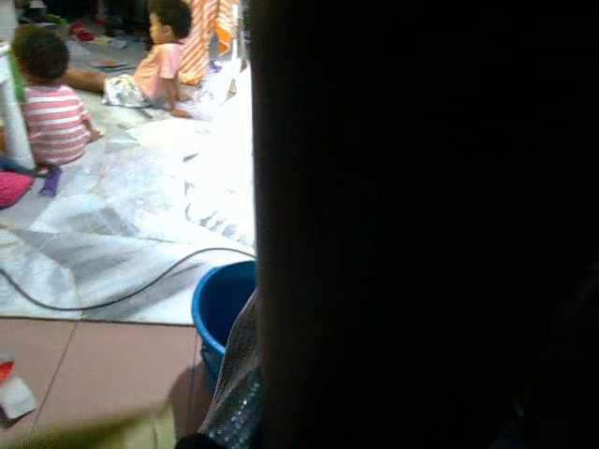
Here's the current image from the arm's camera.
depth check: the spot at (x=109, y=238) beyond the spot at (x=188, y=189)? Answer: nope
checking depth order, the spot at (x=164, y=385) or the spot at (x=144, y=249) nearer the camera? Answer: the spot at (x=164, y=385)
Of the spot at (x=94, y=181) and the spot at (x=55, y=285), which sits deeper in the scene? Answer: the spot at (x=94, y=181)
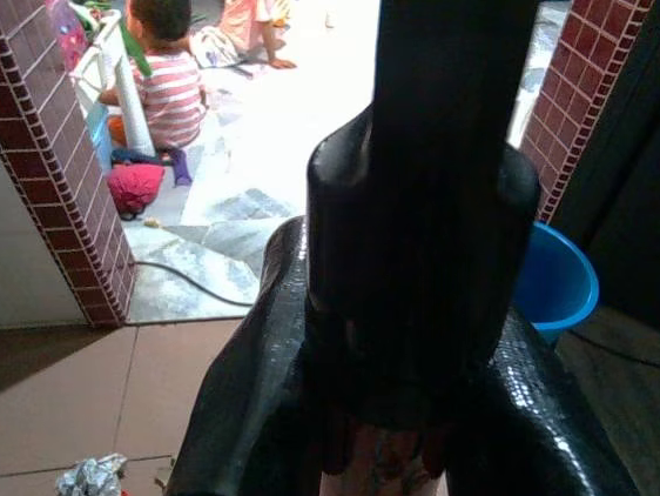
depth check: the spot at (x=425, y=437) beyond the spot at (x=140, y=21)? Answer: nope
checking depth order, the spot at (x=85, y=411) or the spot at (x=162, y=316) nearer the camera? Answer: the spot at (x=85, y=411)
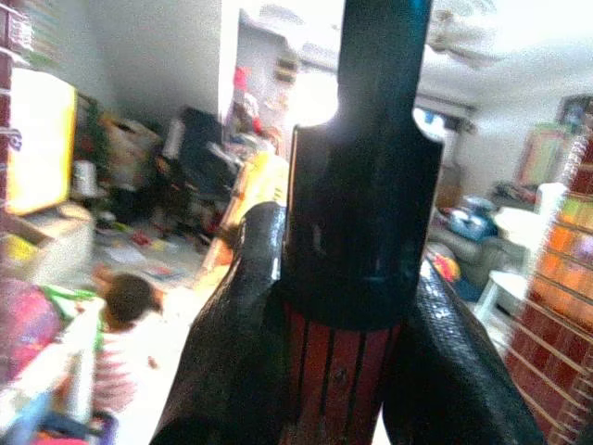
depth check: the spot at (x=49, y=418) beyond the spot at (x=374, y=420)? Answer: yep
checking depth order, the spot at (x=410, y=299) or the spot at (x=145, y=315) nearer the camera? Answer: the spot at (x=410, y=299)
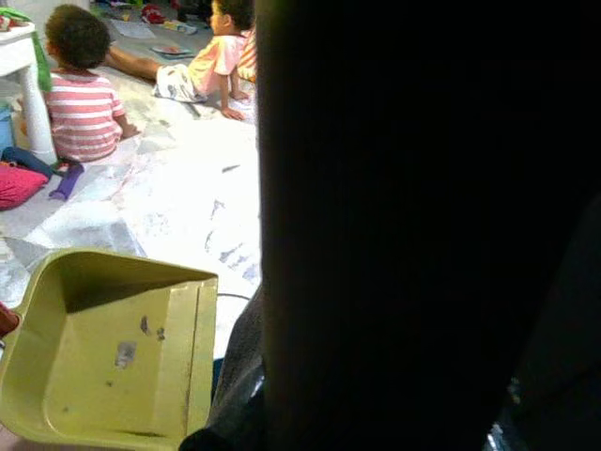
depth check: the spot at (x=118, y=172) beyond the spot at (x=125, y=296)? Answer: yep
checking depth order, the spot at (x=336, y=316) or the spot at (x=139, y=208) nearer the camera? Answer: the spot at (x=336, y=316)
